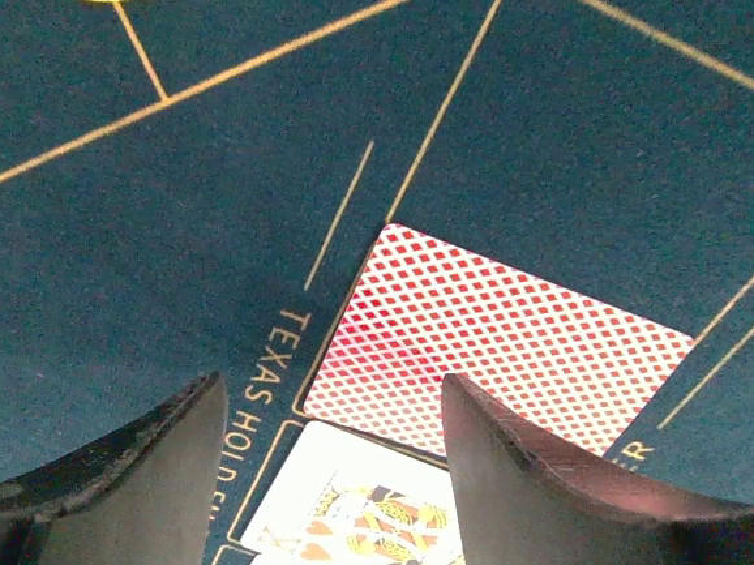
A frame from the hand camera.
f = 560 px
distance left right from fingers to the playing card at [449, 312]? Use centimetres. Answer in a sentence.
I'd say 3 cm to the right.
